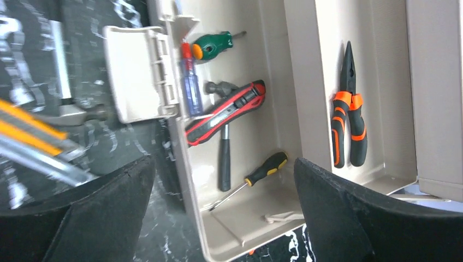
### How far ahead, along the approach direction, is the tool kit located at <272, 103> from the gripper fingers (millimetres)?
215 millimetres along the approach axis.

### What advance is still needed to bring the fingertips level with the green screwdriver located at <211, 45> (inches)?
8.7 inches from the fingertips.

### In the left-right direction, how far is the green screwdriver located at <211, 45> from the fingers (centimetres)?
Something like 1.9 centimetres to the left.

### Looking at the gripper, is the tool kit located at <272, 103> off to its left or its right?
For the tool kit located at <272, 103>, it's right.

